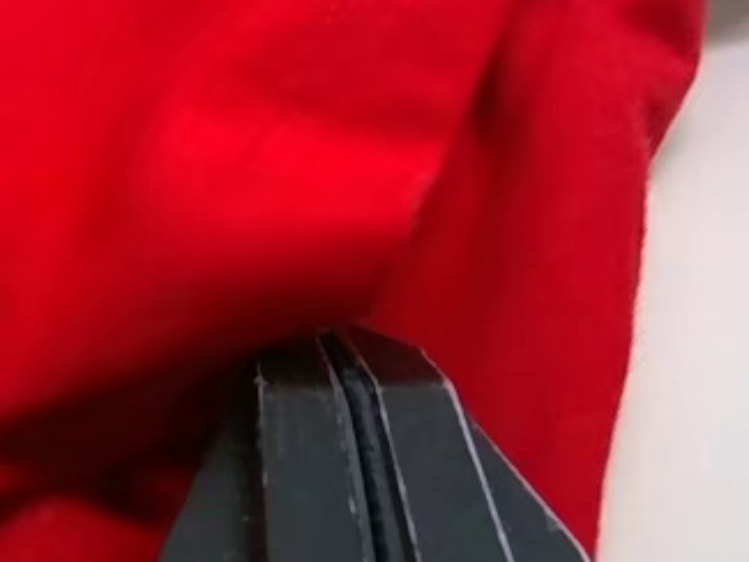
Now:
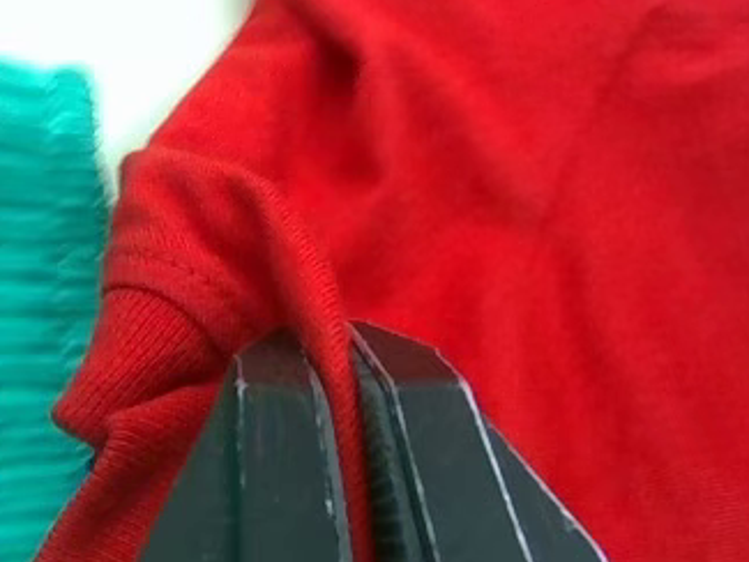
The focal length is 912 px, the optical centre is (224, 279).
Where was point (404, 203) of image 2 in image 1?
out of view
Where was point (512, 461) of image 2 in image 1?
on the gripper
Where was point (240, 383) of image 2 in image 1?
on the gripper
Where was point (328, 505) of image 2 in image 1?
on the gripper
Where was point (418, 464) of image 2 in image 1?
on the gripper
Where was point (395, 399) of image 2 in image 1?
on the gripper
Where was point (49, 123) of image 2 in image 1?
out of view
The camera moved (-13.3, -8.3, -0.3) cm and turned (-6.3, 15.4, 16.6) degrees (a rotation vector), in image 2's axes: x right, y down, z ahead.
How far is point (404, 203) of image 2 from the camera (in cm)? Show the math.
Same point in image 1: out of view, so can't triangulate
Estimated depth ≈ 12.1 cm
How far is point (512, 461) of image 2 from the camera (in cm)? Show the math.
Same point in image 1: it moves with the camera, so can't triangulate
Estimated depth ≈ 6.8 cm
